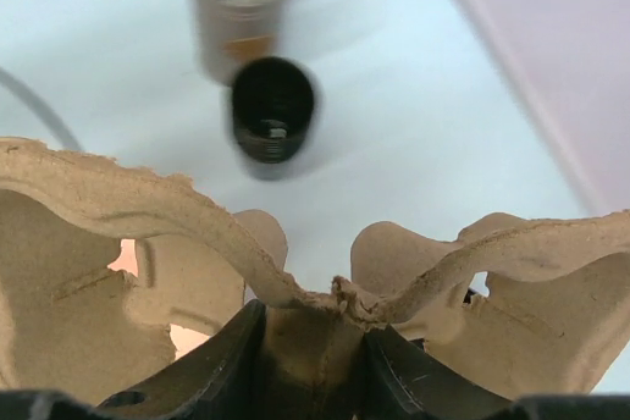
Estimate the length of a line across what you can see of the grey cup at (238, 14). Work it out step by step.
Actual size ≈ 8.9 cm
Opposite edges: (196, 20), (281, 10)
Size in the image = √((281 − 196)² + (20 − 10)²) = 86 px
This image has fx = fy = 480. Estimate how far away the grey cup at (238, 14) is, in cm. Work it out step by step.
Distance = focal length × actual size ÷ size in the image = 480 × 8.9 ÷ 86 = 49.7 cm
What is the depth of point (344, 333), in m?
0.112
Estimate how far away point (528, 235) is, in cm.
11.6
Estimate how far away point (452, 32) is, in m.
0.664
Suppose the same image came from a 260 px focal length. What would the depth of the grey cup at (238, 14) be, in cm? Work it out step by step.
Distance = focal length × actual size ÷ size in the image = 260 × 8.9 ÷ 86 = 26.9 cm
